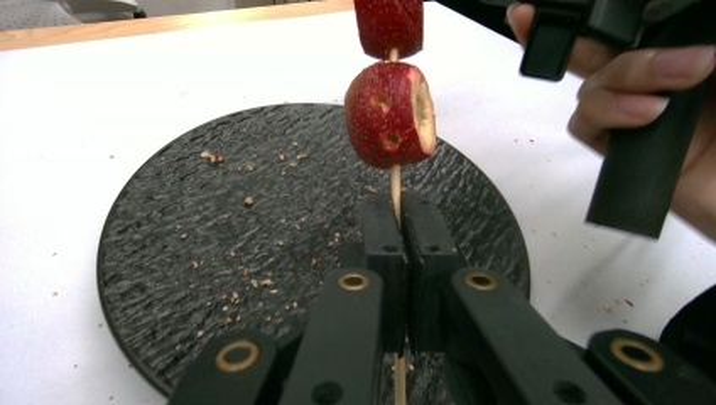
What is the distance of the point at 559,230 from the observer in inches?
9.40

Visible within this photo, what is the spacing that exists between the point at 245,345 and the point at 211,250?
0.421 feet

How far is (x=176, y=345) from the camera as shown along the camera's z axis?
13.7cm

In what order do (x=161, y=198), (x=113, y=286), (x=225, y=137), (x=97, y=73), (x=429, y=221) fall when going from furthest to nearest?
(x=97, y=73), (x=225, y=137), (x=161, y=198), (x=113, y=286), (x=429, y=221)

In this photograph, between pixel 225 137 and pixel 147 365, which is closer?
pixel 147 365

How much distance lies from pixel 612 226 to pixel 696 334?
0.269ft

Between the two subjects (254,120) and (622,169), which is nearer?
(622,169)

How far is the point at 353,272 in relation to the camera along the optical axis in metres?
0.075

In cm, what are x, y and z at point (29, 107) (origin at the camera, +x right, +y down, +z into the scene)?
(-22.8, -6.6, 25.2)

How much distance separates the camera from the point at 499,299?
0.066 meters

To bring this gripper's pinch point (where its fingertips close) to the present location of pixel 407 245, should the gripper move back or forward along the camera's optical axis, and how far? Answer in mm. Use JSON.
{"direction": "back", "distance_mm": 26}

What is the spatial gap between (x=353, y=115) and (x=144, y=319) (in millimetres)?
117

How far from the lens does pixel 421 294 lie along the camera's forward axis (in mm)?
78

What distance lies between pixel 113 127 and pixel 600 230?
337mm

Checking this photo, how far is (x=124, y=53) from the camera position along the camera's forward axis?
319 mm

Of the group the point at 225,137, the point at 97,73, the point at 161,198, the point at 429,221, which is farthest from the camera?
the point at 97,73

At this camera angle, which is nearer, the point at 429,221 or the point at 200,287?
the point at 429,221

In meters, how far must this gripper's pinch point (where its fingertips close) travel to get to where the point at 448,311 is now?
0.044

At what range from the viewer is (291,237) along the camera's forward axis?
0.194 metres

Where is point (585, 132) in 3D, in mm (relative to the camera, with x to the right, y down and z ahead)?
(91, -28, 146)

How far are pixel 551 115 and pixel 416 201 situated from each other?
1.020 ft

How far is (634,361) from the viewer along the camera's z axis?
5.5 cm

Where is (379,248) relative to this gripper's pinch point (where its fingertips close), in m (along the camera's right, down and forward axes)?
(-0.005, 0.003, -0.033)

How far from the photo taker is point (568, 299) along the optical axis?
7.91 inches

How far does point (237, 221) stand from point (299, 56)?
0.228 m

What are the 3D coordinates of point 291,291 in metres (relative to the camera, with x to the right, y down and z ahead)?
(-0.031, 0.041, 0.171)

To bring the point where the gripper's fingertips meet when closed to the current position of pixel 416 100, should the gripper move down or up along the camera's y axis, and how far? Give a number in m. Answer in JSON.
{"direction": "up", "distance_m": 0.032}
